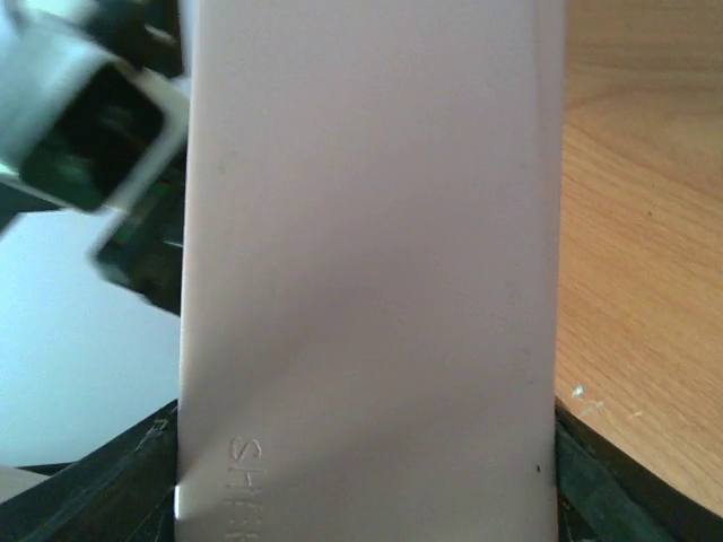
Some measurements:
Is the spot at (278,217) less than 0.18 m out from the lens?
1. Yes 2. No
1
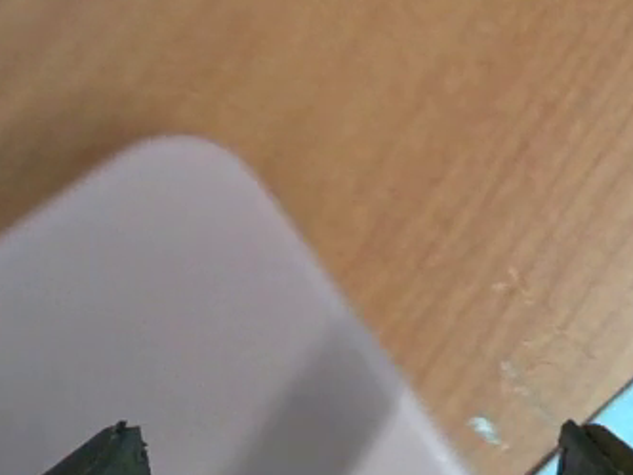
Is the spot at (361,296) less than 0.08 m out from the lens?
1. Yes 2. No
2
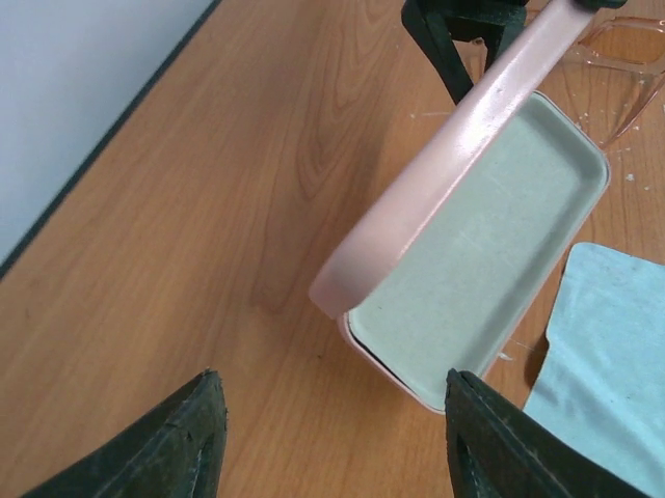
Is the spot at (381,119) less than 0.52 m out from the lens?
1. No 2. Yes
2
